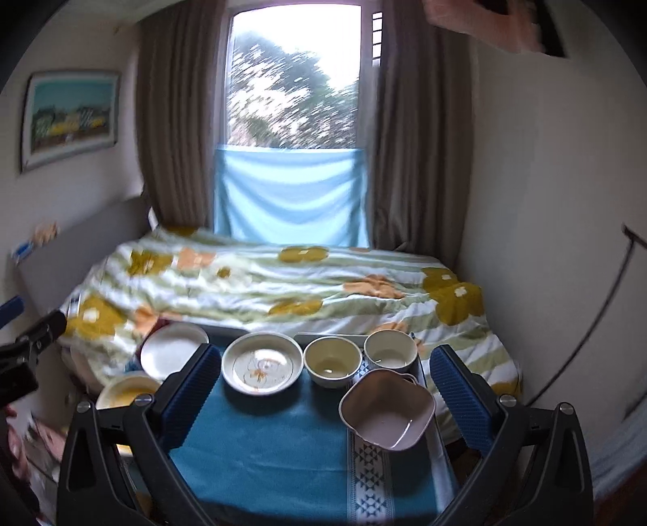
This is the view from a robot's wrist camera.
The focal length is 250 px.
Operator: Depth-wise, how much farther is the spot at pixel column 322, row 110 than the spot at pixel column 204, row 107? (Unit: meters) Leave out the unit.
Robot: 0.21
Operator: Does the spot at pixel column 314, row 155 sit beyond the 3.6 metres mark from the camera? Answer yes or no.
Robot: no
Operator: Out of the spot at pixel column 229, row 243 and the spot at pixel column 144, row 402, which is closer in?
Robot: spot at pixel column 144, row 402
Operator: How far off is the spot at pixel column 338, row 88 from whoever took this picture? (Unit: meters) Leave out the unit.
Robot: 1.25
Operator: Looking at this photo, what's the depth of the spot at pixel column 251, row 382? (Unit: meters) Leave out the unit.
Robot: 0.46
